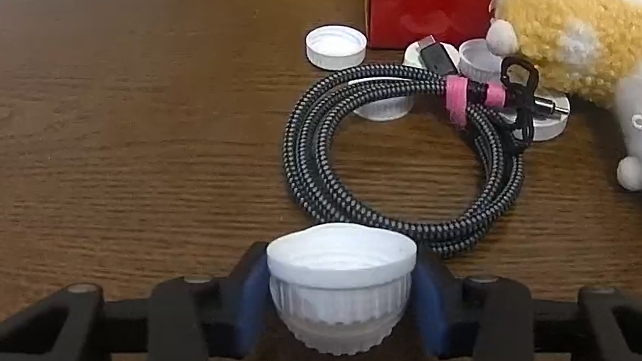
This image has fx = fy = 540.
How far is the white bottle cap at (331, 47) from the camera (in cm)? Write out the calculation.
Physical size: about 2.9 cm
Edges: (305, 47), (365, 47)
Size in the image = 365 - 305 = 60 px
Depth = focal length * physical size / size in the image = 540 * 2.9 / 60 = 26.1 cm
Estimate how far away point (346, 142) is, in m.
0.22
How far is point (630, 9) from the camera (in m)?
0.20
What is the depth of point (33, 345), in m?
0.08
